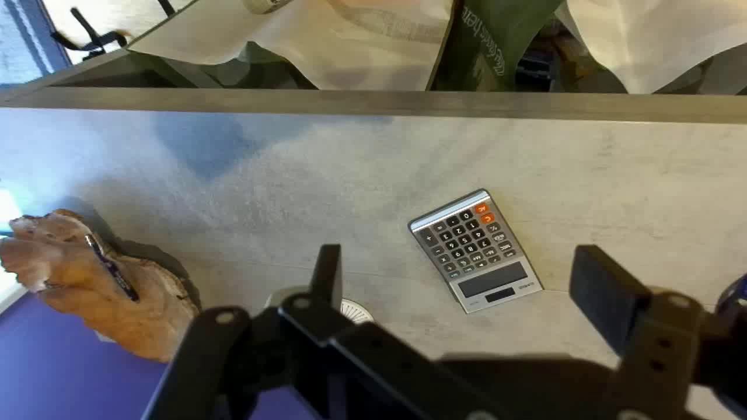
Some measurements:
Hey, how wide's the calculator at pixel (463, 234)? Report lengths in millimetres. Just about 101 mm.
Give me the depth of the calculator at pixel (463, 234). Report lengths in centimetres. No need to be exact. Looks like 49 cm.
